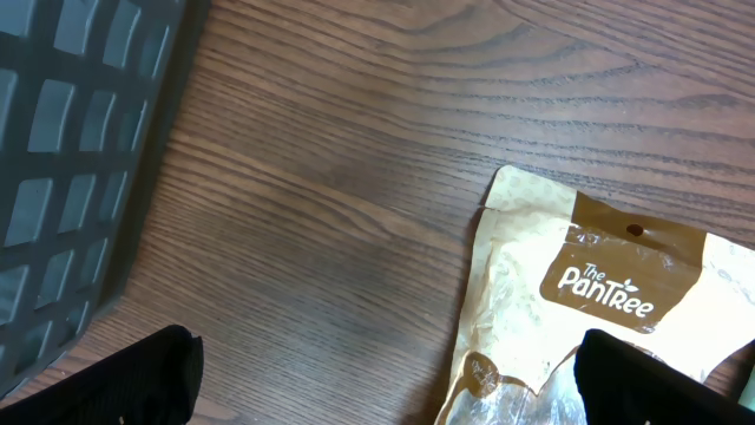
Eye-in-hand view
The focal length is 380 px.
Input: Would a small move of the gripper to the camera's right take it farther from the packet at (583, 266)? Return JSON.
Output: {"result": "no"}
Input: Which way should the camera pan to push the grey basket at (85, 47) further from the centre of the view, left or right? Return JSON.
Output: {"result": "right"}
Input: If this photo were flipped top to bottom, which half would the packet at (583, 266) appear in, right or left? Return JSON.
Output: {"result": "right"}
